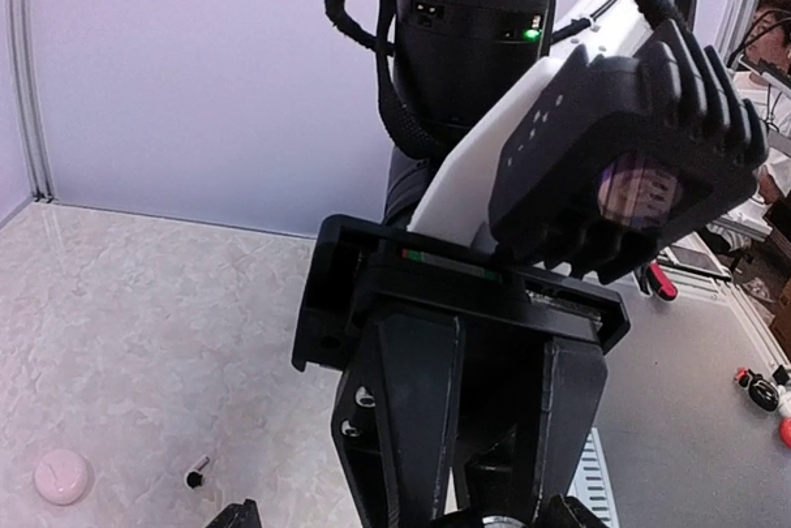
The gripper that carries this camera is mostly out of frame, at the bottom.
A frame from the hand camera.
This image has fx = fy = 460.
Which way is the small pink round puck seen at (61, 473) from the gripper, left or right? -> left
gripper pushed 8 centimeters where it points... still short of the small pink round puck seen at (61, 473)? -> Yes
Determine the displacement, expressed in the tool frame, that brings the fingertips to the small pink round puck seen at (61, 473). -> 26.9 centimeters to the left / 16.5 centimeters down / 13.2 centimeters forward
